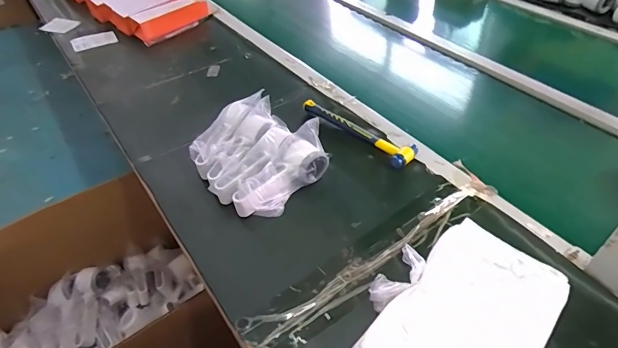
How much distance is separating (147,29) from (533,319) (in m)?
1.064

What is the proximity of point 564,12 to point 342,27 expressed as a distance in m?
1.218

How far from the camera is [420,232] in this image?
1.907ft

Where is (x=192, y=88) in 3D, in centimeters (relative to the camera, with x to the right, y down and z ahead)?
(-26.2, -19.1, 89.1)

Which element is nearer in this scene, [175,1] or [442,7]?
[175,1]

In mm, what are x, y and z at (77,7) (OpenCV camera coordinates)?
(-712, -513, 1222)

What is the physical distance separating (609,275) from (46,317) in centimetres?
103.0

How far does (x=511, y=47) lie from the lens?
183.4 cm

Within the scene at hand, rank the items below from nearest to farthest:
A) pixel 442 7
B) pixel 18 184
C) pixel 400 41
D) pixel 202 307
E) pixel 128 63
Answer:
1. pixel 202 307
2. pixel 128 63
3. pixel 442 7
4. pixel 18 184
5. pixel 400 41

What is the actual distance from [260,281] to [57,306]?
0.597m

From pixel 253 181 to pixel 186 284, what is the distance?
20.44 inches

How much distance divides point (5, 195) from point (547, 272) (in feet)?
7.003

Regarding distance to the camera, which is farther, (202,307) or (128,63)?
(128,63)

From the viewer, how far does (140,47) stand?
3.497 ft

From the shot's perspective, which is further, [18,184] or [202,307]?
[18,184]

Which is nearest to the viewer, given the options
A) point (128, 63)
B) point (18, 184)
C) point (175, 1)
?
point (128, 63)

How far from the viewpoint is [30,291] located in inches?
35.00

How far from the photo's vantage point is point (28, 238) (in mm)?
841

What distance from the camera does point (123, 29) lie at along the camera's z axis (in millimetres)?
1061

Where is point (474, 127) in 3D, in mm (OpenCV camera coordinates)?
(683, -190, 1632)

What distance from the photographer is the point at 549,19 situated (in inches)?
44.02

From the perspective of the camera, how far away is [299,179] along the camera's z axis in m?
0.640

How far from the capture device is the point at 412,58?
7.550 feet
